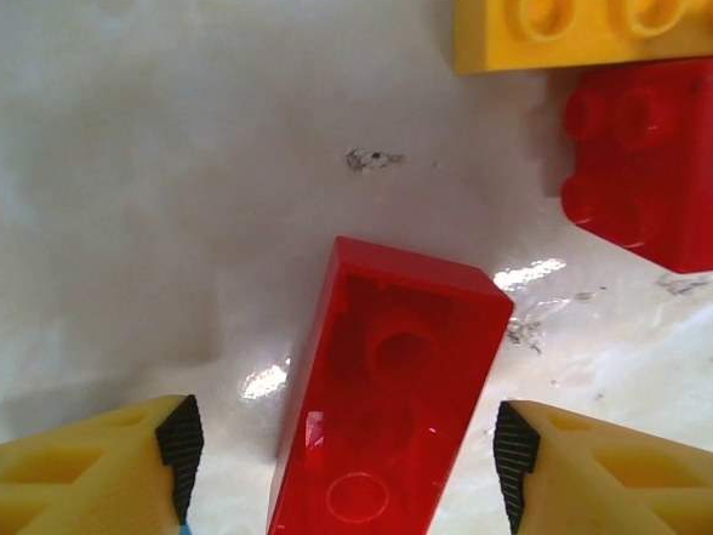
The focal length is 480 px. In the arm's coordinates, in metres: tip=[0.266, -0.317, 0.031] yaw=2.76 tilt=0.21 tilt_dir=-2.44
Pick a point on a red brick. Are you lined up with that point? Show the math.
Red brick: at (384, 420)
Where the gripper would land: (348, 422)
Offset right in the image ≈ 0.006 m
Offset up in the image ≈ 0.003 m
Image right, in the arm's axes = (cos(yaw), sin(yaw)) = (cos(2.76), sin(2.76)) = (-0.928, 0.372)
Image up, in the arm's axes = (-sin(yaw), cos(yaw)) = (-0.372, -0.928)
Move = offset right × image right + offset up × image up = 0.006 × (-0.928, 0.372) + 0.003 × (-0.372, -0.928) = (-0.007, -0.001) m
Target = tip + move = (0.266, -0.317) + (-0.007, -0.001) = (0.259, -0.318) m
Length of the move = √((-0.007)² + (-0.001)²) = 0.007 m
Lined up (within 0.02 m)? 0.007 < 0.02, so yes
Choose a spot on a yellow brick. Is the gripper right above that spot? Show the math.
Yellow brick: at (595, 7)
Where the gripper would land: (348, 422)
Offset right in the image ≈ 0.037 m
Offset up in the image ≈ 0.074 m
Image right, in the arm's axes = (cos(yaw), sin(yaw)) = (cos(2.76), sin(2.76)) = (-0.928, 0.372)
Image up, in the arm's axes = (-sin(yaw), cos(yaw)) = (-0.372, -0.928)
Move = offset right × image right + offset up × image up = 0.037 × (-0.928, 0.372) + 0.074 × (-0.372, -0.928) = (-0.062, -0.055) m
Target = tip + move = (0.266, -0.317) + (-0.062, -0.055) = (0.204, -0.372) m
Length of the move = √((-0.062)² + (-0.055)²) = 0.083 m
Lined up (within 0.02 m)? 0.083 ≥ 0.02, so no
